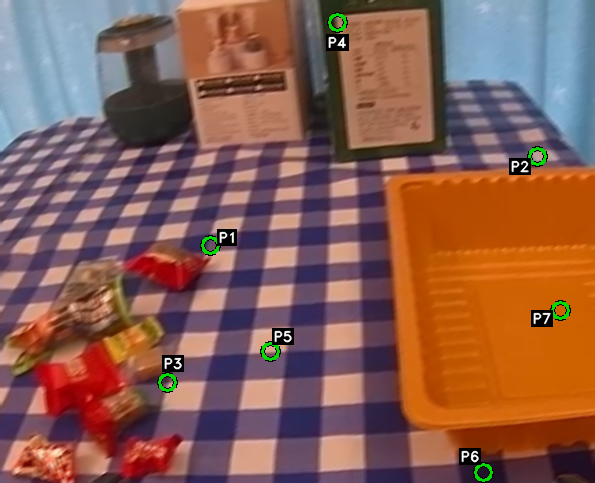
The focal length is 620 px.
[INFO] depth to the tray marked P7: 45.2 centimetres
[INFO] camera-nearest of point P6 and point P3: point P6
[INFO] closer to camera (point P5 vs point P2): point P5
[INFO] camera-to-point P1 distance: 58.6 centimetres
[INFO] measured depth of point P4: 61.7 centimetres
